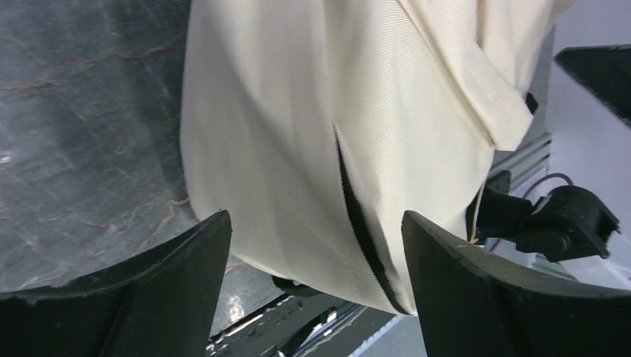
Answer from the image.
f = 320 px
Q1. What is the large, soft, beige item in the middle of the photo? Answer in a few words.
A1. A piece of beige fabric

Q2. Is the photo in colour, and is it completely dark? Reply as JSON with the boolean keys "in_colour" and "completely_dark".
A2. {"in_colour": true, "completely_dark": false}

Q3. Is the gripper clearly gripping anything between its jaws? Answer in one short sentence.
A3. No, its black jaws are apart and nothing is clearly gripped between them.

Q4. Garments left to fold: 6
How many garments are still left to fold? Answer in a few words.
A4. 6 garments

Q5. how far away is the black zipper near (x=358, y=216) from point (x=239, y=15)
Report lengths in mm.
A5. ~94 millimetres

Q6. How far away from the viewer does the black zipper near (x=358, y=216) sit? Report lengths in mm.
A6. Close to 131 millimetres.

